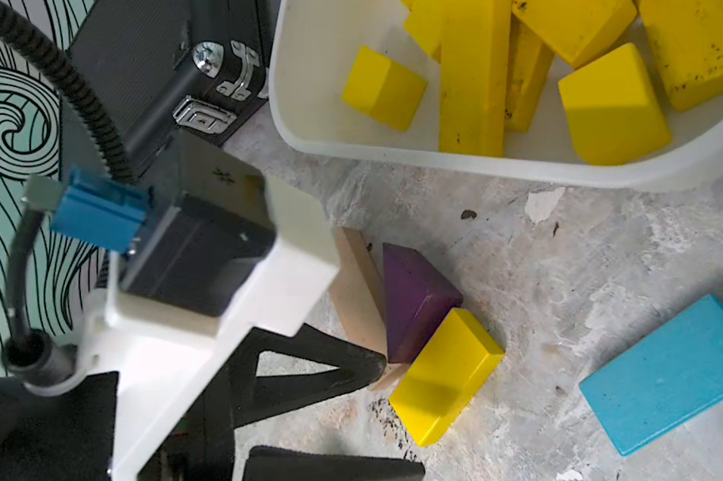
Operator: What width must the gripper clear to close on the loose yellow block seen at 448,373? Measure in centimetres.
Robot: 3.3 centimetres
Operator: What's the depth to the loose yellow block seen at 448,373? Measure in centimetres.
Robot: 24.5 centimetres
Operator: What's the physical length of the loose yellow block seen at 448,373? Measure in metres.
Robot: 0.063 metres
